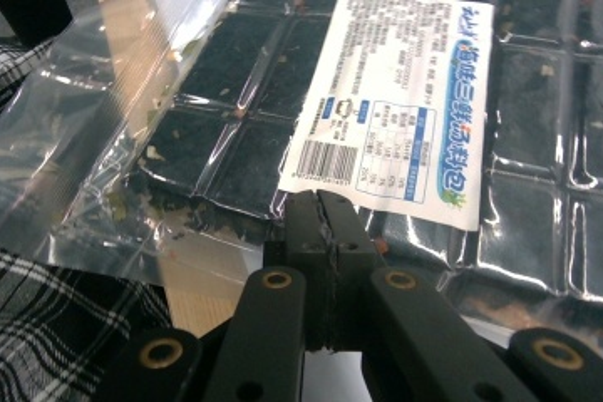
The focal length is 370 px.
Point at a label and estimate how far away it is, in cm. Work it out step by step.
Location: (392, 108)
Edges: (310, 82), (484, 118)
Apparent size = sqrt((484 - 310)^2 + (118 - 82)^2) = 178 px
Real size ≈ 6.5 cm
Distance = focal length * real size / apparent size = 370 * 6.5 / 178 = 13.5 cm
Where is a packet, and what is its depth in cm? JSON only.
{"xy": [205, 126], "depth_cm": 14.2}
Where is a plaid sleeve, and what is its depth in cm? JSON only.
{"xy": [4, 319], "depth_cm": 16.6}
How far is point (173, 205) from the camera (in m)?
0.13
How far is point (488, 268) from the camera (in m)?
0.09
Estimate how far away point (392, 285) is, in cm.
6.9
